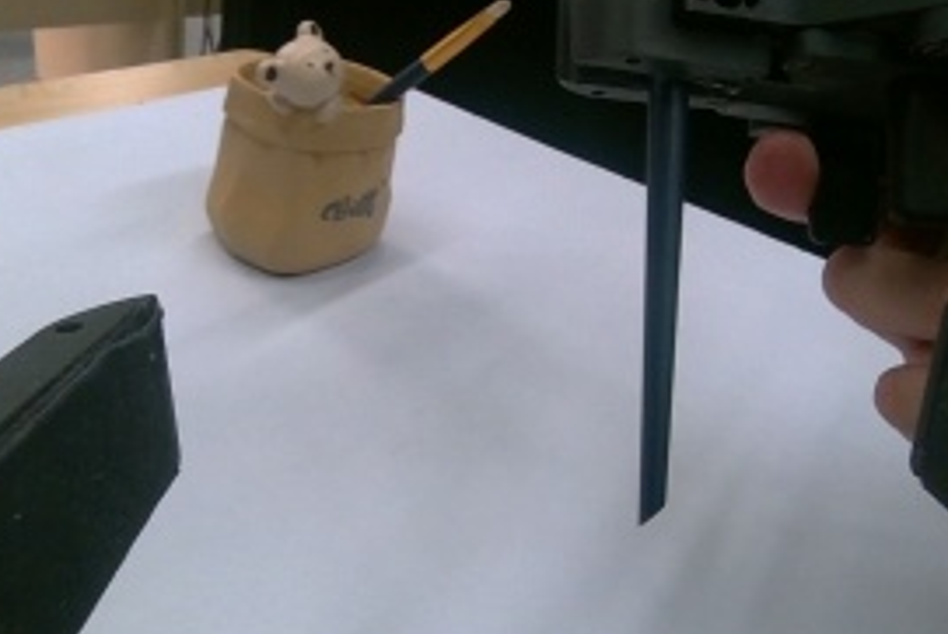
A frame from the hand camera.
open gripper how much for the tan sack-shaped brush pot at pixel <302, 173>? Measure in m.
0.073 m
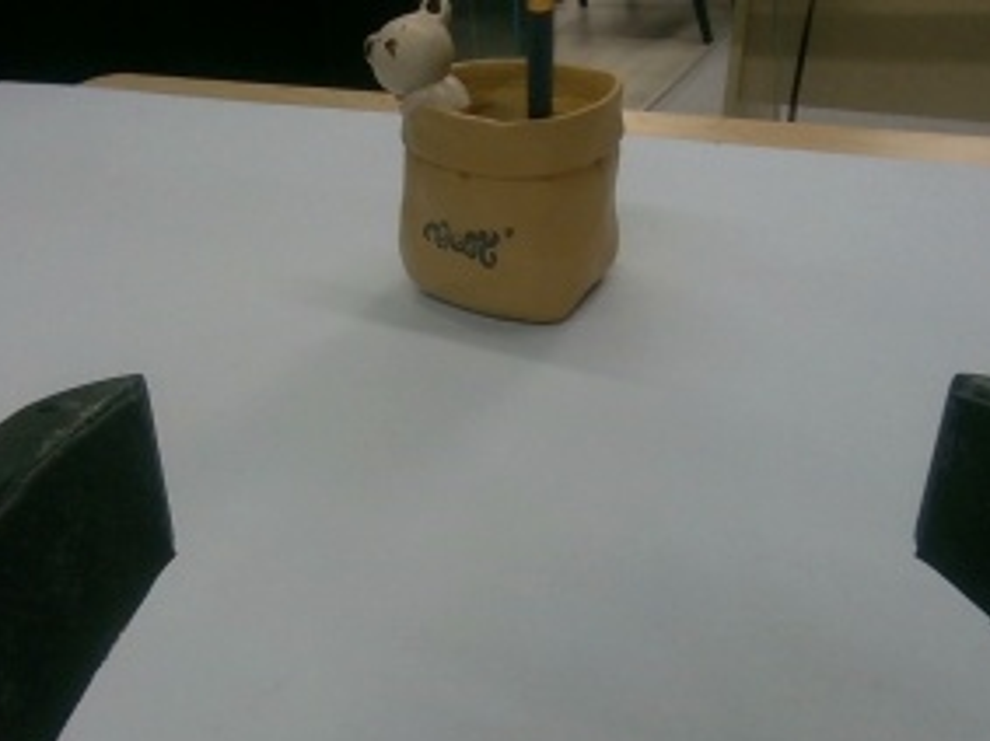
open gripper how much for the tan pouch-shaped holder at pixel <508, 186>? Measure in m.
0.076 m
